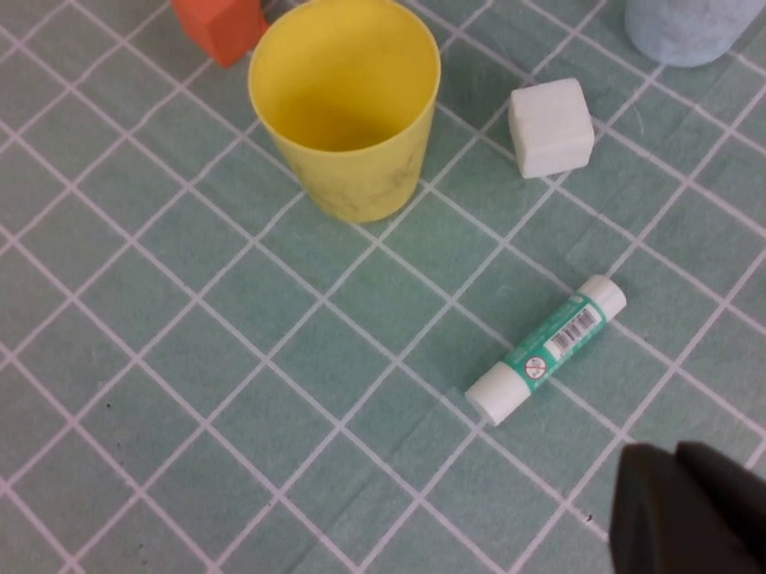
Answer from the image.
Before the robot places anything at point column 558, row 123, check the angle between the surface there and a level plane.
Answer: 3 deg
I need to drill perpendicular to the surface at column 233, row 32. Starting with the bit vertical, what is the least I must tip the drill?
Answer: 88 deg
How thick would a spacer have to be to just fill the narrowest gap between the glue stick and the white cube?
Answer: 6.1cm
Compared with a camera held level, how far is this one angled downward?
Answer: 69 deg
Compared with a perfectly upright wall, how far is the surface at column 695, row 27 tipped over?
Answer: 8 deg
